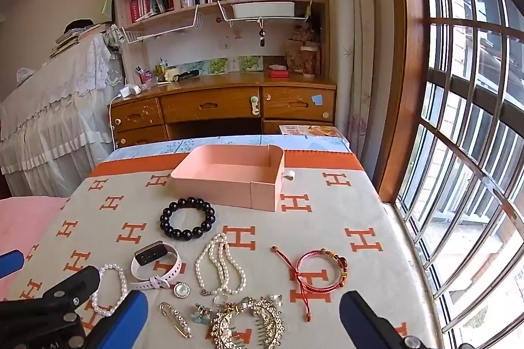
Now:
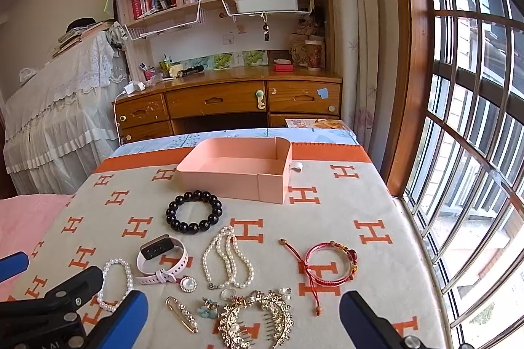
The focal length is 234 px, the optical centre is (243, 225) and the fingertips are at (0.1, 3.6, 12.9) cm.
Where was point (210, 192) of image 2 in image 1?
[203, 199]
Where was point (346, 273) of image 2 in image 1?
[336, 280]
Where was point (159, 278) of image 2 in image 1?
[153, 283]
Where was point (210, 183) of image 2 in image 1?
[203, 190]
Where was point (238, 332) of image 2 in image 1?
[230, 337]
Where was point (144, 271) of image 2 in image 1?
[138, 277]
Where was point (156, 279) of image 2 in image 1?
[150, 285]
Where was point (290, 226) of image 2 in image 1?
[282, 234]
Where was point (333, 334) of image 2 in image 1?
[323, 340]
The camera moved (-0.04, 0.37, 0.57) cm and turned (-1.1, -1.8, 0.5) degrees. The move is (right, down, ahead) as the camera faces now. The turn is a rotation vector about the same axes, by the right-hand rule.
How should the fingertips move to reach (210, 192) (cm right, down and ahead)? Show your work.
In image 1: (203, 199)
Lens distortion: small
With the camera's turn undone = (203, 199) rotated by (1.1, 1.8, -0.5) degrees = (210, 195)
Parallax in y = 195 - 192 = 3 px, too small to triangulate
Estimated depth ≈ 36.8 cm
Right of the camera ≈ -5.4 cm
Down from the camera ≈ -5.2 cm
From the fingertips = (right, down, depth) - fingertips = (-5.4, -5.2, 36.8) - (0.1, 3.6, 12.9) = (-5.5, -8.8, 23.9) cm
Would closing now pinch that exact spot? no
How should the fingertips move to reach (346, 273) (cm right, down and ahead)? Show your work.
In image 1: (336, 280)
Lens distortion: small
With the camera's turn undone = (336, 280) rotated by (1.1, 1.8, -0.5) degrees = (345, 275)
Parallax in y = 275 - 273 = 2 px, too small to triangulate
Estimated depth ≈ 24.5 cm
Right of the camera ≈ 11.7 cm
Down from the camera ≈ 5.5 cm
From the fingertips = (right, down, depth) - fingertips = (11.7, 5.5, 24.5) - (0.1, 3.6, 12.9) = (11.6, 1.9, 11.6) cm
Would closing now pinch that exact spot? no
